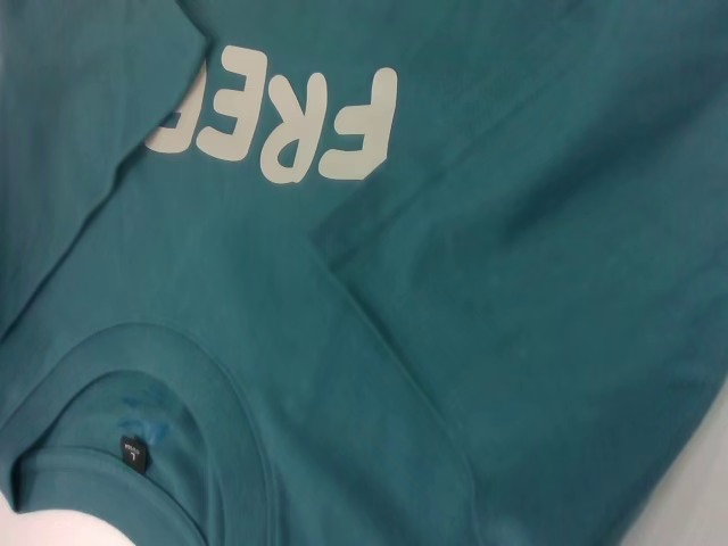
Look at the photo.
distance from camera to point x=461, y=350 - 258 mm.
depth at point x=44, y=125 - 425 mm.
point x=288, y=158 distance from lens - 319 mm.
